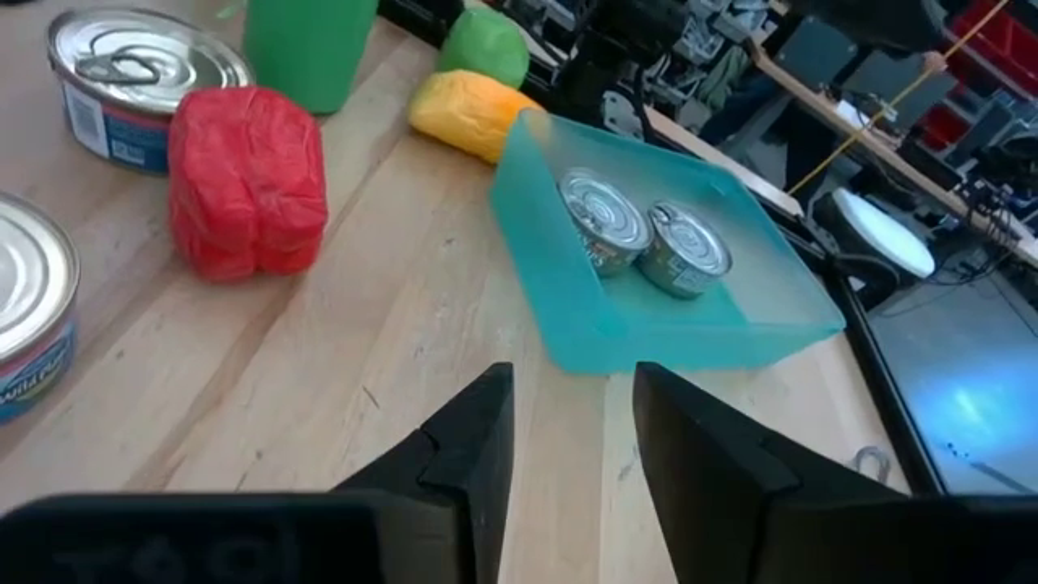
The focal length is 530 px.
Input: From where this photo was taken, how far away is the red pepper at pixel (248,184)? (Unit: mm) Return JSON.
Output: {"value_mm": 220}
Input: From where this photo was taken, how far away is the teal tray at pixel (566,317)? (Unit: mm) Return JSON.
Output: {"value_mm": 310}
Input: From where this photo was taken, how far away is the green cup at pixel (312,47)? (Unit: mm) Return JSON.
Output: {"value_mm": 322}
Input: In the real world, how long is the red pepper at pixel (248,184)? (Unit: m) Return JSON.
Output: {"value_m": 0.087}
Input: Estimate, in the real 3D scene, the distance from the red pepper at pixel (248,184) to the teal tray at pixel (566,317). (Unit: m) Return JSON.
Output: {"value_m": 0.178}
